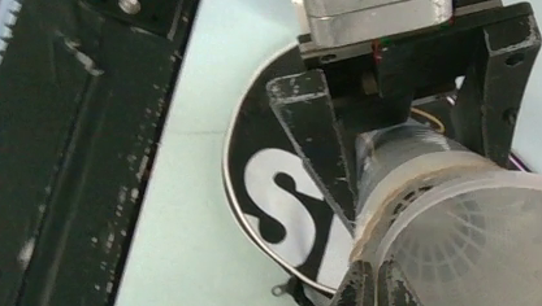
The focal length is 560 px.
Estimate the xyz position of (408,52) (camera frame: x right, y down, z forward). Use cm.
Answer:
(5.3, -3.8, 21.0)

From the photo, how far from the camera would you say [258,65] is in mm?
522

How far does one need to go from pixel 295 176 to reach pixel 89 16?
0.208m

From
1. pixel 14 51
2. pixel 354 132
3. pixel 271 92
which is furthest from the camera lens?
pixel 14 51

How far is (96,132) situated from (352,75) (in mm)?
291

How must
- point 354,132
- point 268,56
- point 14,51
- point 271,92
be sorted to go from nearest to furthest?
point 271,92 < point 354,132 < point 14,51 < point 268,56

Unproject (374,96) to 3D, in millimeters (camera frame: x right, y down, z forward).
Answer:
(47, -25, 248)

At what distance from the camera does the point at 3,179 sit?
1.473ft

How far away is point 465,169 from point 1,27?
1.395ft

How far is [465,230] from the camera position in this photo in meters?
0.142

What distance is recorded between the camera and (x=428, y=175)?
0.437 feet

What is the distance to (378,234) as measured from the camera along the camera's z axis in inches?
5.21

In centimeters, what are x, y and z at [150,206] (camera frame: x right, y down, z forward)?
(-9.5, 4.5, 47.8)

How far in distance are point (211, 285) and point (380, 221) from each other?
14.41 inches

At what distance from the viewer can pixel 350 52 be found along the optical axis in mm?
215

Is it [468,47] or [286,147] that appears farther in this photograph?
[286,147]

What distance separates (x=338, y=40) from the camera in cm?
16.1

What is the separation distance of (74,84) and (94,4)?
0.221 feet

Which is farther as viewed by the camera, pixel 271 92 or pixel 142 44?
pixel 142 44

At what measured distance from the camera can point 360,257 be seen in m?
0.136

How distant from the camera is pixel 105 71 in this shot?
48.3 centimetres

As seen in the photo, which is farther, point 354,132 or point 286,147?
point 286,147

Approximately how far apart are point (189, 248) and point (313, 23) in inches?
13.71
